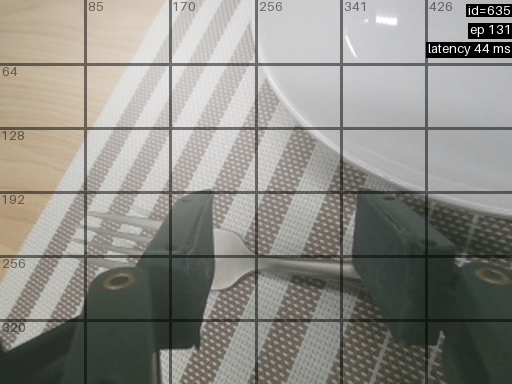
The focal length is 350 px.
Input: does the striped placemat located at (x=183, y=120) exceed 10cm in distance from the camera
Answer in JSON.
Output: {"estimate": true}
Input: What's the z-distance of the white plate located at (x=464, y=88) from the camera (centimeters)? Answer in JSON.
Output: {"estimate_cm": 12.2}
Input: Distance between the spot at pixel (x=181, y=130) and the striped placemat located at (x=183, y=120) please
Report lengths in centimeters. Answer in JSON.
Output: {"estimate_cm": 0.5}
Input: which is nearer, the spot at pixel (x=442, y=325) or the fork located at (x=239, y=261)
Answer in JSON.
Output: {"estimate": "spot at pixel (x=442, y=325)"}
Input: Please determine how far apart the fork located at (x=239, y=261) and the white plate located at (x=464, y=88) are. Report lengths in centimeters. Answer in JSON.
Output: {"estimate_cm": 10.1}
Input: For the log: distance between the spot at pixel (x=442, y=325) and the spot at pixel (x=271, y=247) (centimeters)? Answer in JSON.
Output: {"estimate_cm": 6.7}
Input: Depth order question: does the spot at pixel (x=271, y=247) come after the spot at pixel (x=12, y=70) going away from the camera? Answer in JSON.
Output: {"estimate": false}
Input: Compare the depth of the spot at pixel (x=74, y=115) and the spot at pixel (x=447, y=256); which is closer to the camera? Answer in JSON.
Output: {"estimate": "spot at pixel (x=447, y=256)"}
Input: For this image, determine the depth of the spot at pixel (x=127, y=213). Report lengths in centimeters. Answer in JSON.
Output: {"estimate_cm": 15.4}
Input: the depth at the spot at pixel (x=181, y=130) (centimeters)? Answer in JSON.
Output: {"estimate_cm": 16.1}
